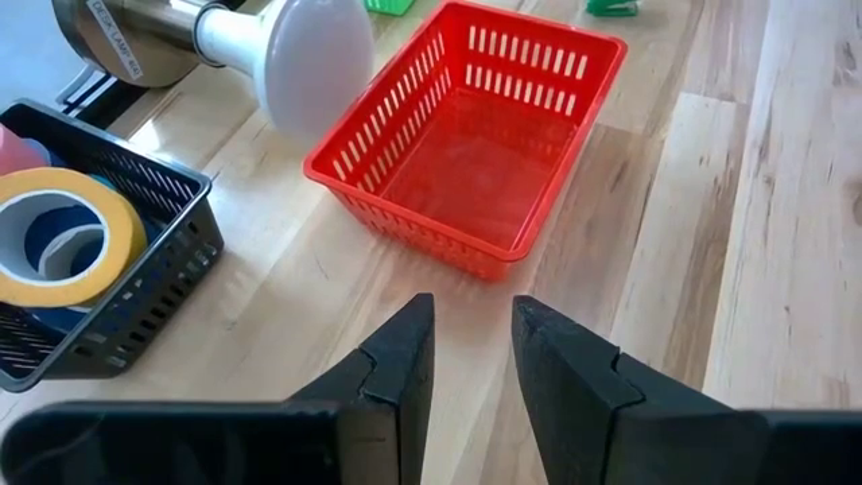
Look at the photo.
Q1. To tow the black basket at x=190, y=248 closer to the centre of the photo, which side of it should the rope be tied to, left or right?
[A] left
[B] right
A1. B

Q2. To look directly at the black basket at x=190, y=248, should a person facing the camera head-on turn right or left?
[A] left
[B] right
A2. B

